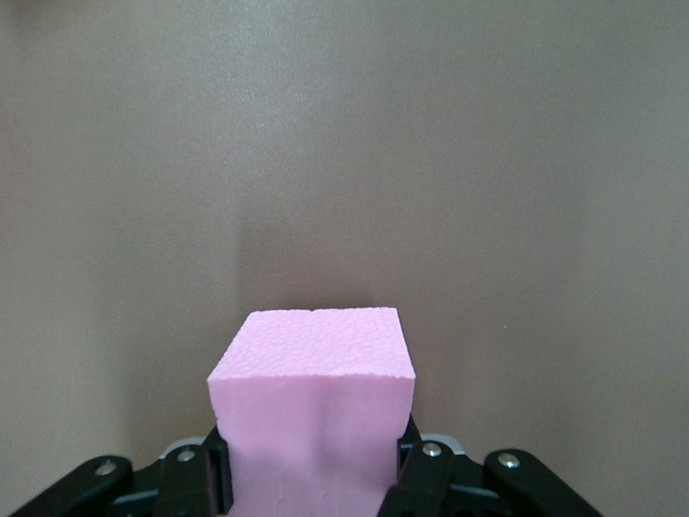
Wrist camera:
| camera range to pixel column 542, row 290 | 18.3 cm |
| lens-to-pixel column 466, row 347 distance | 18.6 cm |
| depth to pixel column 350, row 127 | 17.4 cm |
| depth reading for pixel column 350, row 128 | 17.4 cm |
